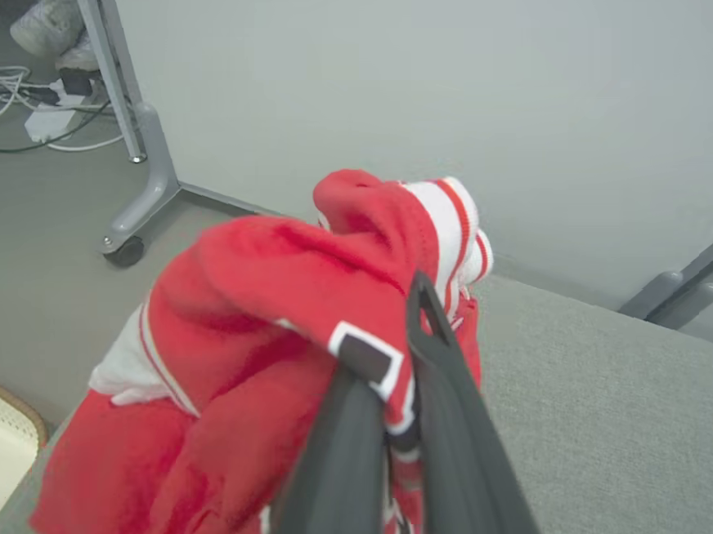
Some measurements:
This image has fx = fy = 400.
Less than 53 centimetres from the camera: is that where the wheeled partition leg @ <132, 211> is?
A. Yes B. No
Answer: B. No
